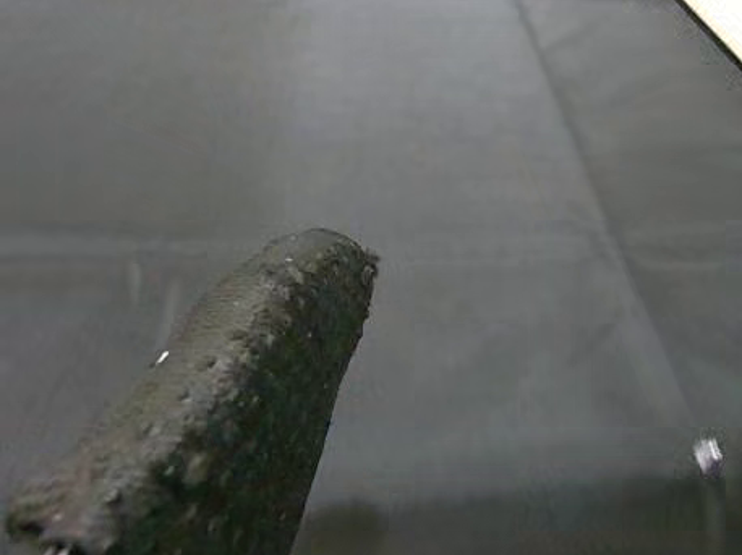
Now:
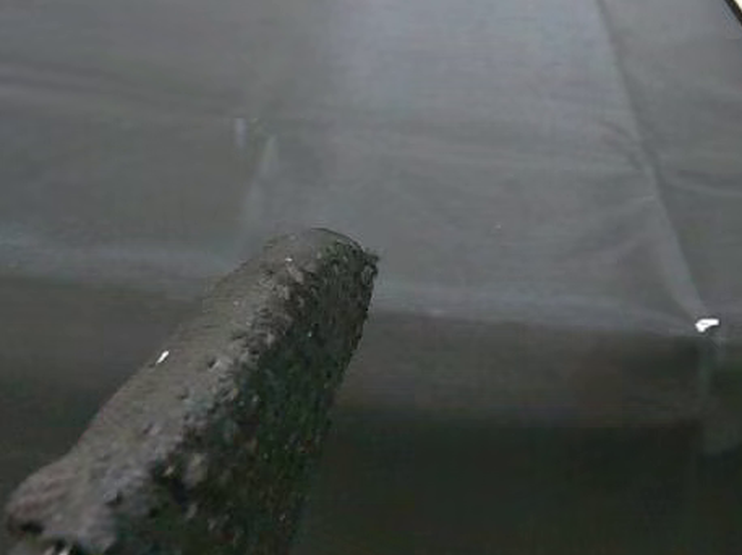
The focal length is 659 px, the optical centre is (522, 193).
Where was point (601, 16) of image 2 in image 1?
[543, 69]
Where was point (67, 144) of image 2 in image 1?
out of view
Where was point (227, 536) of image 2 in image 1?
on the gripper
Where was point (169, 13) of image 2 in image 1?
[49, 138]
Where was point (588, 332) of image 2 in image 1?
[571, 487]
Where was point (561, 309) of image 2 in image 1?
[535, 461]
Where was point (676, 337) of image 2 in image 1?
[674, 480]
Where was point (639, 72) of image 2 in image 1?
[590, 130]
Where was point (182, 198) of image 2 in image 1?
[62, 388]
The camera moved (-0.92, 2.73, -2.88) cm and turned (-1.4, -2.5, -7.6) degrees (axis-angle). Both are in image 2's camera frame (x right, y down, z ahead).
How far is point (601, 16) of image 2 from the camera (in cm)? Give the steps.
Match in image 1: (543, 69)
Lens distortion: small
Without the rotation = (543, 69) rotated by (1.4, 2.5, 7.6) degrees = (589, 58)
Disparity in y = 58 − 16 = 42 px
Pixels from centre = 58 − 193 = -135 px
Depth = (focal length × move down − pixels from centre × move ahead) ÷ disparity = (659 × 2.73 − (-135) × (-2.88)) ÷ 42 = (1799.07 − 388.8) ÷ 42 = 1410.27 ÷ 42 = 33.6 cm
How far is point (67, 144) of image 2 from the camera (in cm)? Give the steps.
Match in image 1: out of view, so can't triangulate
Depth by eye ≈ 20.2 cm
